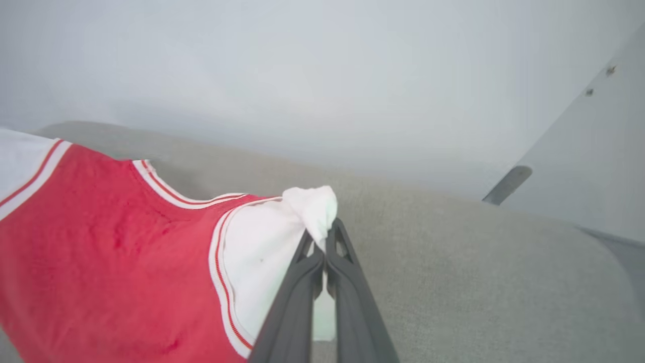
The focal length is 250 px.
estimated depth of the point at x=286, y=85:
443 mm
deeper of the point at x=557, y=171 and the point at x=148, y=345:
the point at x=557, y=171
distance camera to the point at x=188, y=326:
217 mm
